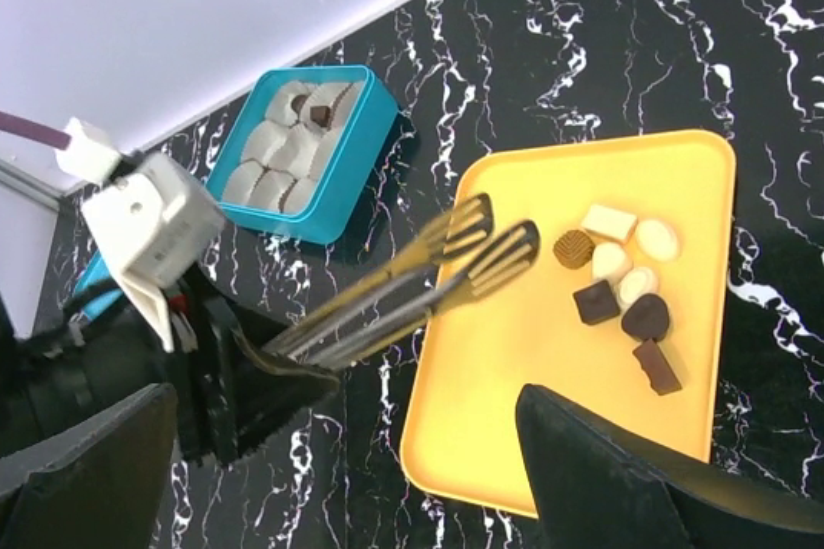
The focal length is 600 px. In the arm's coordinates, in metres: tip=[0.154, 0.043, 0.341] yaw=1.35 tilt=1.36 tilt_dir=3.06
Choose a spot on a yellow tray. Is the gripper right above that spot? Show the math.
Yellow tray: pixel (514, 339)
Spot straight below the gripper: (626, 529)
Error right in the picture ≈ -0.055 m
Error up in the picture ≈ 0.151 m
Picture right, in the arm's axes = (cos(yaw), sin(yaw)) = (cos(1.35), sin(1.35)) = (0.219, 0.976)
Picture up, in the arm's axes = (-sin(yaw), cos(yaw)) = (-0.976, 0.219)
Move = error right * picture right + error up * picture up = -0.055 * (0.219, 0.976) + 0.151 * (-0.976, 0.219) = (-0.159, -0.021) m
New position = tip + move = (0.154, 0.043) + (-0.159, -0.021) = (-0.005, 0.022) m
Length of the move = sqrt((-0.159)^2 + (-0.021)^2) = 0.160 m
Lined up (within 0.02 m)? 0.160 >= 0.02, so no
